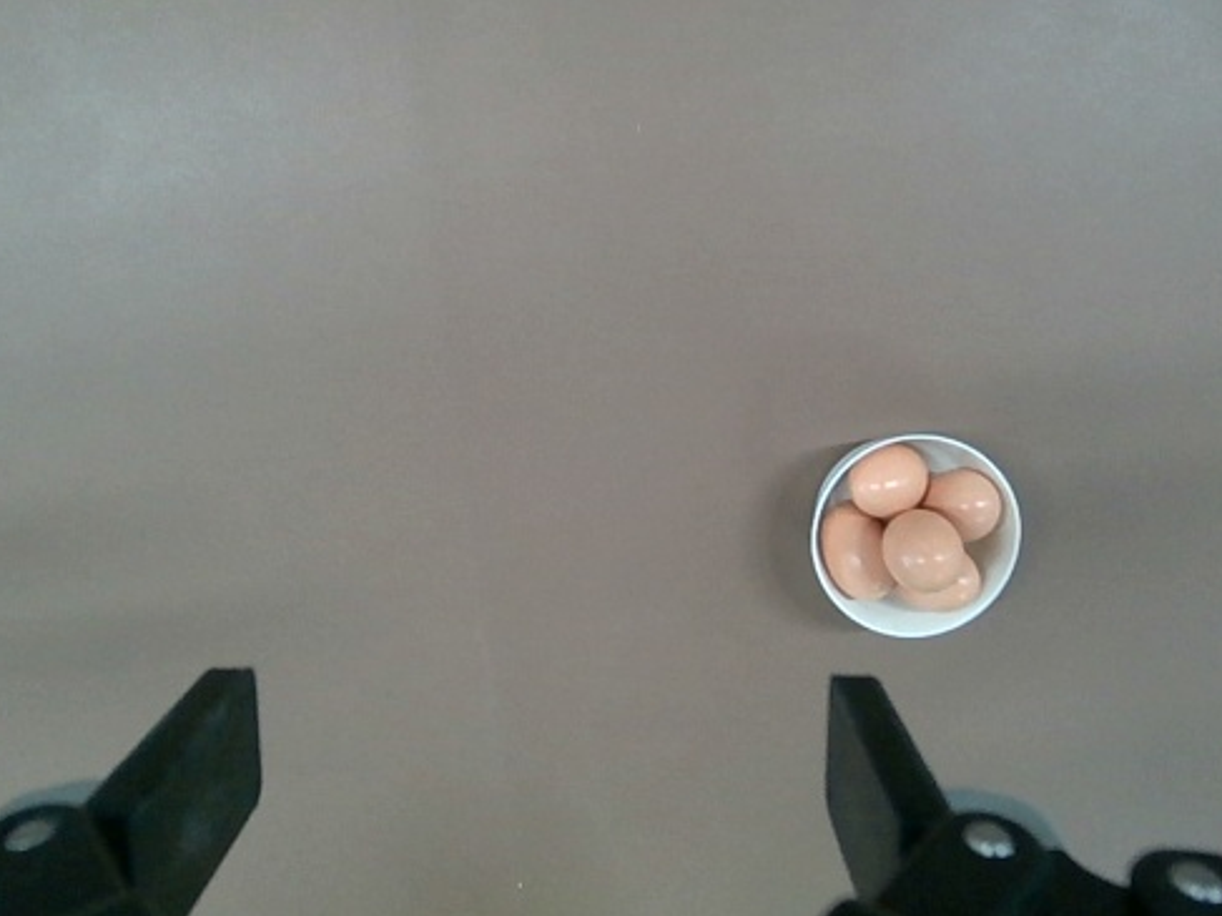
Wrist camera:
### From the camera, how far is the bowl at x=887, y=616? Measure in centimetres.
55.1 cm

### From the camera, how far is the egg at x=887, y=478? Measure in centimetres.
53.7 cm

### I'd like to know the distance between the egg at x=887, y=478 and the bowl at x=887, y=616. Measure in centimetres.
8.2 cm

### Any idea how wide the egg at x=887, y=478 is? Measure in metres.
0.045 m

